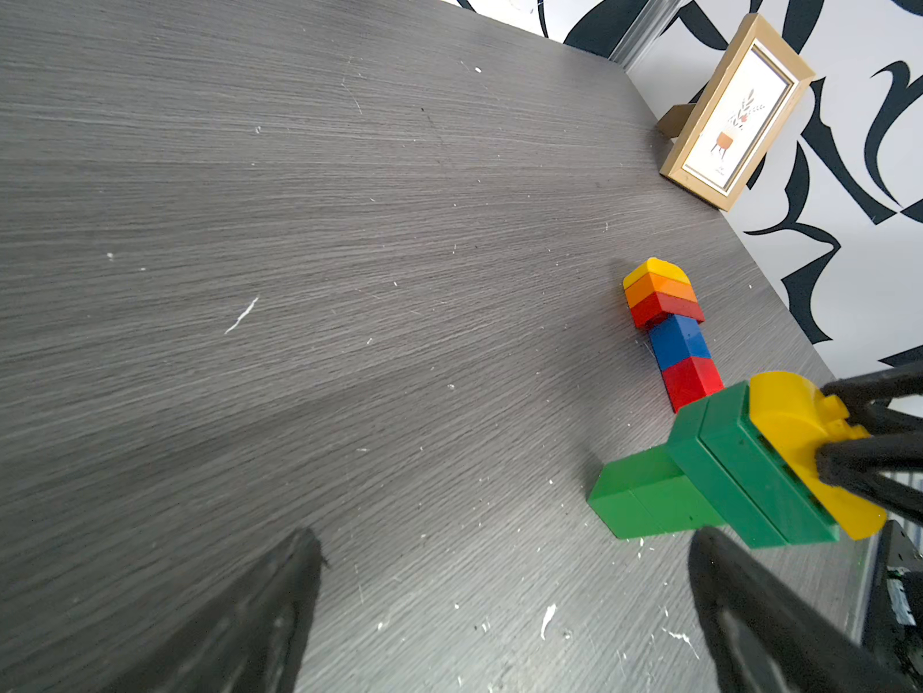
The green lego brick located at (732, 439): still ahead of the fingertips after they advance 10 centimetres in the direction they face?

no

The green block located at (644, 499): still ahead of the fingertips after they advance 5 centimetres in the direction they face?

yes

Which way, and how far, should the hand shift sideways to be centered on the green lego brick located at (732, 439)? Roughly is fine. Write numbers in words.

right: ten centimetres

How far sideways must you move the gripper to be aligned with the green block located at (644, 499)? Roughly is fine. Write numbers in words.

right: eight centimetres

